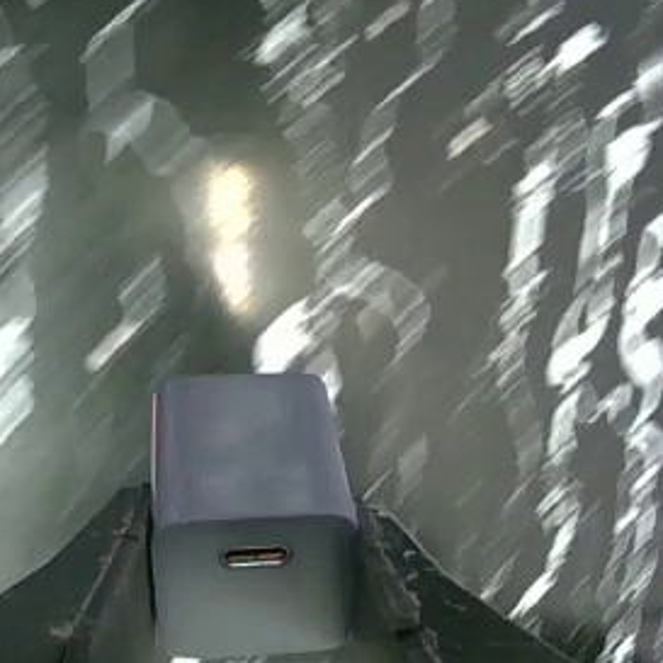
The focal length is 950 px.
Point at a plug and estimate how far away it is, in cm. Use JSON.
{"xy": [248, 516], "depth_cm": 12.7}
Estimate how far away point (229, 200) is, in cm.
26.7
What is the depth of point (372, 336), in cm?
30.8
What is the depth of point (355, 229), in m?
0.293
